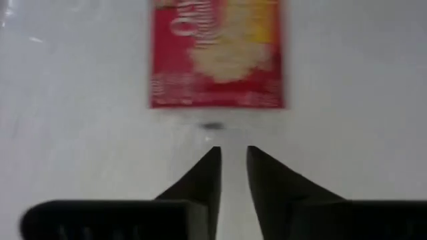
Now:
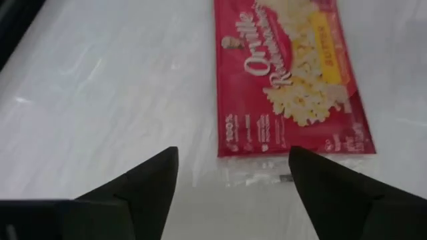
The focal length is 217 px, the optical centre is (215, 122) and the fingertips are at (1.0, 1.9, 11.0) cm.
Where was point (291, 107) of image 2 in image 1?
[213, 66]
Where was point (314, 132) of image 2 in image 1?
[233, 89]
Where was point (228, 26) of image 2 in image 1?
out of view
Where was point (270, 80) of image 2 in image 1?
[195, 40]
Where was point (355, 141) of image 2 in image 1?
[271, 97]
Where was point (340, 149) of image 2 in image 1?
[256, 104]
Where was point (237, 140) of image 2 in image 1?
[164, 95]
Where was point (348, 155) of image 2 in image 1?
[263, 109]
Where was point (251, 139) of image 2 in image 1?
[176, 94]
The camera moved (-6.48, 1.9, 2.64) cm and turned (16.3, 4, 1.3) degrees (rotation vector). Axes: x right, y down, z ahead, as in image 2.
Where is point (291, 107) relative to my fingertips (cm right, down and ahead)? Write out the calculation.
In image 1: (213, 66)
Lens distortion: small
Without the rotation = (213, 66) rotated by (-16.3, -4, -1.3) degrees = (197, 129)
Disparity in x = 197 − 291 = -94 px
Pixels from centre = 197 − 215 = -18 px
Depth = (focal length × move right − pixels from centre × move ahead) ÷ disparity = (217 × (-6.48) − (-18) × 2.64) ÷ (-94) = (-1406.16 − (-47.52)) ÷ (-94) = -1358.64 ÷ (-94) = 14.5 cm
Right of the camera = (x − centre x) × depth ÷ focal length = (291 − 215) × 14.5 ÷ 217 = 5.1 cm
Down from the camera = (y − centre y) × depth ÷ focal length = (107 − 122) × 14.5 ÷ 217 = -1.0 cm
Offset = (right, down, depth) − fingertips = (5.1, -1.0, 14.5) − (1.0, 1.9, 11.0) = (4.1, -2.9, 3.5) cm
Between the fingers? no
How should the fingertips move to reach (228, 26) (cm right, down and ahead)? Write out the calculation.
In image 1: out of view, so can't triangulate
Estimated depth ≈ 16.2 cm
Right of the camera = (x − centre x) × depth ÷ focal length = (228 − 215) × 16.2 ÷ 217 = 1.0 cm
Down from the camera = (y − centre y) × depth ÷ focal length = (26 − 122) × 16.2 ÷ 217 = -7.2 cm
Offset = (right, down, depth) − fingertips = (1.0, -7.2, 16.2) − (1.0, 1.9, 11.0) = (0.0, -9.1, 5.2) cm
Between the fingers? no
